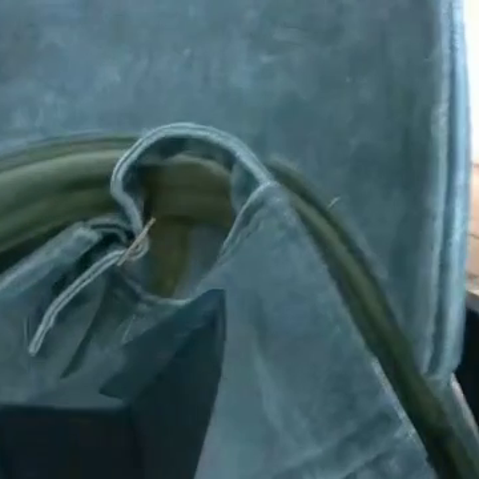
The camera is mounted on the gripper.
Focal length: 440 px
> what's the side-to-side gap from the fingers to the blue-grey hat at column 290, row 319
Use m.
0.013 to the left
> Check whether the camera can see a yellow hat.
No
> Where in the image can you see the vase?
No vase in view
